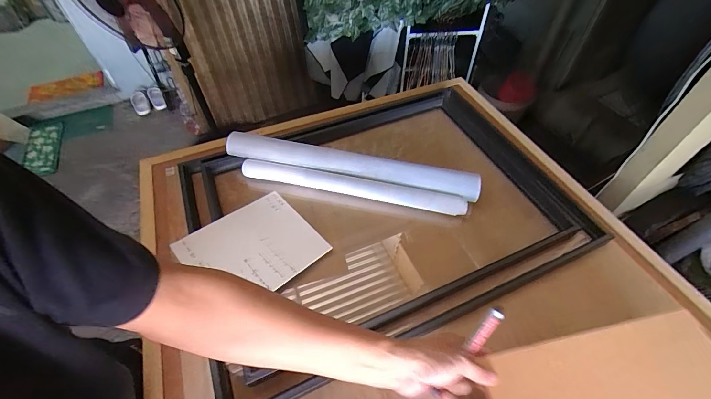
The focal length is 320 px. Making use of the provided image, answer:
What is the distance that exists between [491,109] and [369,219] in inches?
63.94

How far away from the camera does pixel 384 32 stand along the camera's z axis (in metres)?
1.346

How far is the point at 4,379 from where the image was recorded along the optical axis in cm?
20.5

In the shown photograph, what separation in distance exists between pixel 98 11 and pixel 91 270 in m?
1.440

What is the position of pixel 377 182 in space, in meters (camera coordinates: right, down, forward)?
(0.050, -0.038, 0.729)

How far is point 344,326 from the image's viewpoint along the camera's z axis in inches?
14.25

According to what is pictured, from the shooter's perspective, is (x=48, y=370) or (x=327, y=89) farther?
(x=327, y=89)

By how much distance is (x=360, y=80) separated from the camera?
173.9 centimetres

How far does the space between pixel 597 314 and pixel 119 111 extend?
8.766ft

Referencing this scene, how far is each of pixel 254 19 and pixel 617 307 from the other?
2062 millimetres

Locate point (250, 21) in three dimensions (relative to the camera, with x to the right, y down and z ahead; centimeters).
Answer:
(-60.9, -103.1, 186.3)

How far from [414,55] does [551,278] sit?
1.417 metres

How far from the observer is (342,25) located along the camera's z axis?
47.85 inches

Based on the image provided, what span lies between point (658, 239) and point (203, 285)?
130.9cm

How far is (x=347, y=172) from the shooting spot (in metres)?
0.737

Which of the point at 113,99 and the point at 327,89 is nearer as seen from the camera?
the point at 327,89

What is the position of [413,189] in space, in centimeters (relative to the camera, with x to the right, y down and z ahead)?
(12.9, -2.3, 71.6)

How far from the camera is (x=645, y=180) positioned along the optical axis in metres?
0.891

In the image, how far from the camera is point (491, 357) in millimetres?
397

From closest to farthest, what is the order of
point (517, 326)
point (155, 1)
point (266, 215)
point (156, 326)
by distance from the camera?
point (156, 326), point (517, 326), point (266, 215), point (155, 1)

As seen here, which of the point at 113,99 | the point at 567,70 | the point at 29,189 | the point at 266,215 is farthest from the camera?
the point at 113,99

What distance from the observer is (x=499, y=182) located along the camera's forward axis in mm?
1940

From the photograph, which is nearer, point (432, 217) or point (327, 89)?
point (432, 217)
